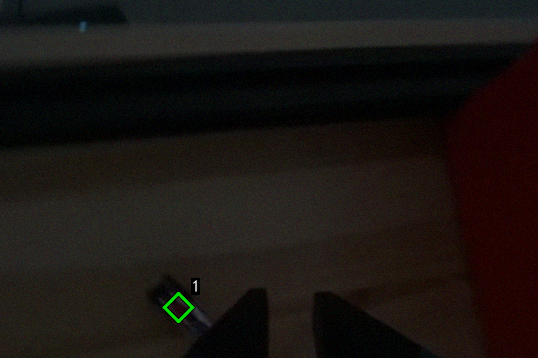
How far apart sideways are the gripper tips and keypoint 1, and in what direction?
left: 0.032 m
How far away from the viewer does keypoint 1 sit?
0.144 m
